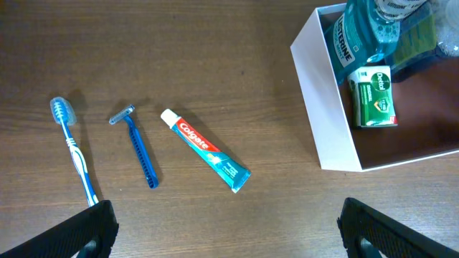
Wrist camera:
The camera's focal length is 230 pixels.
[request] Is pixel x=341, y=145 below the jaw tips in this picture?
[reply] No.
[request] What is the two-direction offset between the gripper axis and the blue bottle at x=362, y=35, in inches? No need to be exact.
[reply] The gripper should go 5 inches right and 2 inches up.
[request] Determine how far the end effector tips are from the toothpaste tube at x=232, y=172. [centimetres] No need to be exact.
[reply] I'd put it at 22 centimetres.
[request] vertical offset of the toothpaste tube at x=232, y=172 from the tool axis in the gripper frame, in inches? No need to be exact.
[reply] Move the gripper 5 inches down.
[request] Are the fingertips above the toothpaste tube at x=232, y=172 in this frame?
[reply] No.
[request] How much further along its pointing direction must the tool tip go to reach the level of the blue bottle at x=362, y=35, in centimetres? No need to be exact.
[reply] Looks like 18 centimetres.
